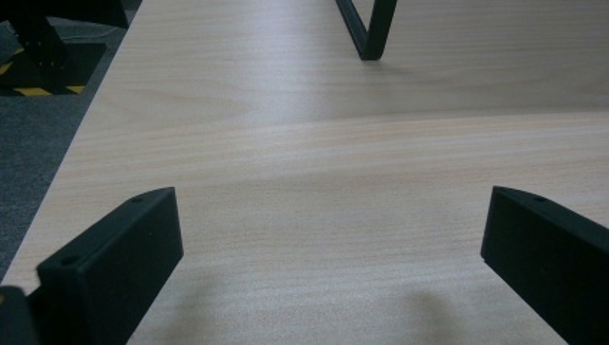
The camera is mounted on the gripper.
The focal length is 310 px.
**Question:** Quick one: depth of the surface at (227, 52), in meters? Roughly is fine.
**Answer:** 0.20

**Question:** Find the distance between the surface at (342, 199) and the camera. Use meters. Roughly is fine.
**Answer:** 0.13

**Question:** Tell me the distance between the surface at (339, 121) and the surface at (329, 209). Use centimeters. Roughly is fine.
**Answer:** 6

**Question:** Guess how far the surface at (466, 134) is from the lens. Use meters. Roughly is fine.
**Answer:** 0.16

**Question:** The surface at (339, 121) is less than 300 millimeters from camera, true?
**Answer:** Yes

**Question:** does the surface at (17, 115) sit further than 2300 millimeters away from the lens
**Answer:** No

